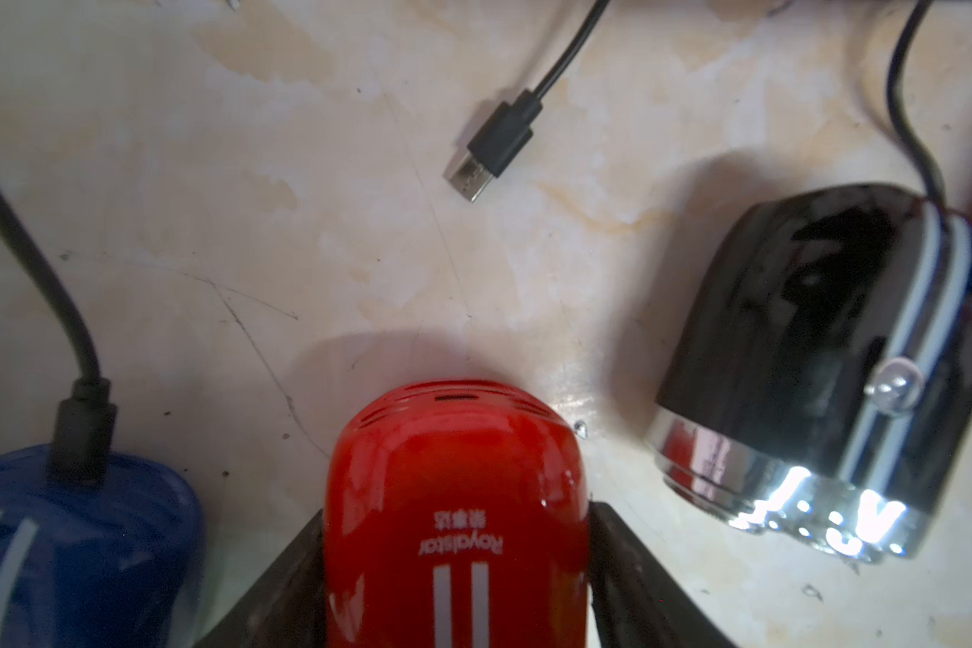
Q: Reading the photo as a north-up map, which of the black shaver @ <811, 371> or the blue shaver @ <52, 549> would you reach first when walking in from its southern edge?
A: the blue shaver
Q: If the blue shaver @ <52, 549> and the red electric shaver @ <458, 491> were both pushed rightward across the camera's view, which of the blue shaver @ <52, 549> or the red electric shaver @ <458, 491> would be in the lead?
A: the red electric shaver
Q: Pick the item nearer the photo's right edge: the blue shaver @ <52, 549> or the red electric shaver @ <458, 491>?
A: the red electric shaver
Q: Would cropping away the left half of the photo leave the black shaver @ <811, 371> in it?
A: yes
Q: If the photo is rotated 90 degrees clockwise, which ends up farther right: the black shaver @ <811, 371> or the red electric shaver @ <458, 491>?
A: the black shaver
